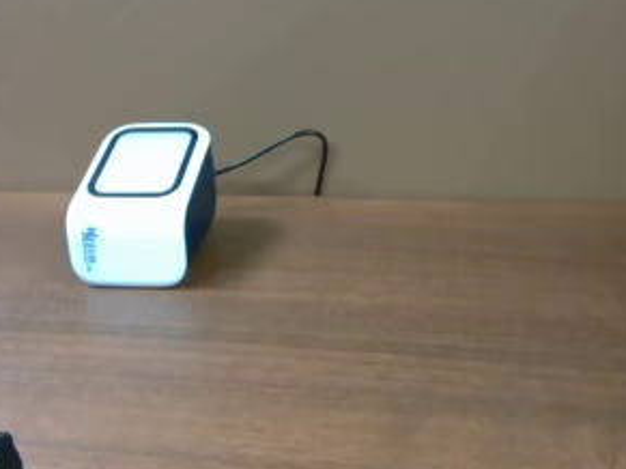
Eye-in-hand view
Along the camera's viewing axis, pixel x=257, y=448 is 14.4 inches out.
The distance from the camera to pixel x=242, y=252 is 21.9 inches.
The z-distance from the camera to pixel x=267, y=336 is 17.9 inches.
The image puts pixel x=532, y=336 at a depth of 16.9 inches.
